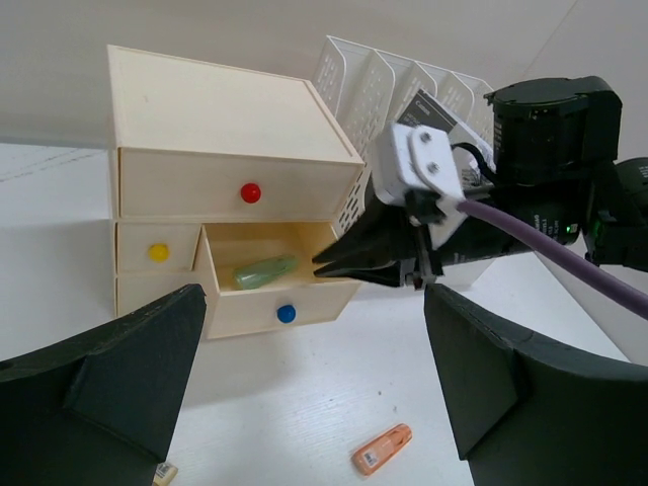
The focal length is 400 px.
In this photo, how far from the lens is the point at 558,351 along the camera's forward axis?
0.264ft

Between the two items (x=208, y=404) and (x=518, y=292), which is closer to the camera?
(x=208, y=404)

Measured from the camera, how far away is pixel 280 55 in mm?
658

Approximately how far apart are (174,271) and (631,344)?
2.733 feet

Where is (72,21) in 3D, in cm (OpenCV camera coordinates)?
(-33.6, -30.0, 51.8)

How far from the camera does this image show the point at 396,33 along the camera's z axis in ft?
2.322

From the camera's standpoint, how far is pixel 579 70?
2.633 ft

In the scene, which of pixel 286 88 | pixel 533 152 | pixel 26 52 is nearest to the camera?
pixel 533 152

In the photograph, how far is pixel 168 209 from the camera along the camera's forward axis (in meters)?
0.358

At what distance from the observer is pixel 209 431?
0.407 m

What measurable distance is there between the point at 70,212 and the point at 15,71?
20.9 cm

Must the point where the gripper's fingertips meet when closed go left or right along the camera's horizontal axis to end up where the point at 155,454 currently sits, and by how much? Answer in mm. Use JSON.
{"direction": "left", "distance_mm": 41}

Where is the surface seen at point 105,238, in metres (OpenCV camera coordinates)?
(-0.292, -0.014, 0.520)

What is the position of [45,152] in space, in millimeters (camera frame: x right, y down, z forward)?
(-420, -143, 583)

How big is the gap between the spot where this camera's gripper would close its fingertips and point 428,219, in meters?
0.108

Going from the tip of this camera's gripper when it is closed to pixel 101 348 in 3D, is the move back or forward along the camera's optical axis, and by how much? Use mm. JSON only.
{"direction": "back", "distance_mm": 64}

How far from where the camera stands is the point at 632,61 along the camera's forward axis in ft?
2.377

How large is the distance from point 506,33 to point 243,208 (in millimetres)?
722

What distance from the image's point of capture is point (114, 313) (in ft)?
1.492

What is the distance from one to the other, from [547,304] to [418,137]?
712mm

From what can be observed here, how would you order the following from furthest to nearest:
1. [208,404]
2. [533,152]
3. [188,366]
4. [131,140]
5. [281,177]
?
[208,404], [281,177], [131,140], [533,152], [188,366]

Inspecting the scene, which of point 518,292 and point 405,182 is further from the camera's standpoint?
point 518,292

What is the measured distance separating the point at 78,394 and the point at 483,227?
0.256 meters

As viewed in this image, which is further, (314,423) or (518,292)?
(518,292)

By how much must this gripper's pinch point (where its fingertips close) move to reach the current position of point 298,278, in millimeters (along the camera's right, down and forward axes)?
(-29, 20, 327)

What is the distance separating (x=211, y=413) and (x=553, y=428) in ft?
1.368

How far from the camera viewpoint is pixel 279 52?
0.654 metres
